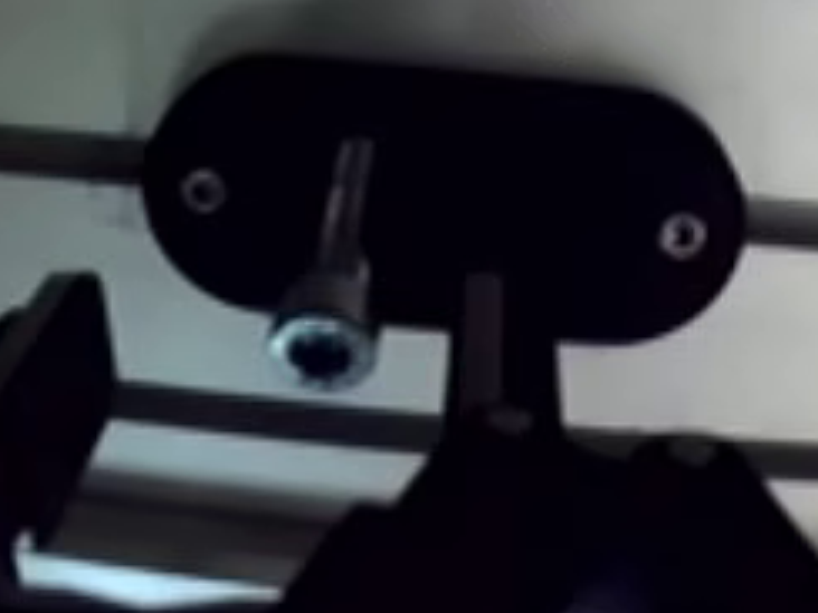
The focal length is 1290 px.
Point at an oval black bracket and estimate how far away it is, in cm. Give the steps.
Location: (554, 185)
Opposite edges: (146, 172), (743, 227)
Apparent span = √((743 − 146)² + (227 − 172)²) = 600 px
True span ≈ 10.3 cm
Distance = focal length × true span ÷ apparent span = 1290 × 10.3 ÷ 600 = 22.1 cm
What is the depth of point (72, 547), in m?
0.242
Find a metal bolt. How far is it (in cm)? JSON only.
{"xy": [678, 232], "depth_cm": 21.7}
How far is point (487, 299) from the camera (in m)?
0.163
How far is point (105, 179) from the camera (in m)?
0.228
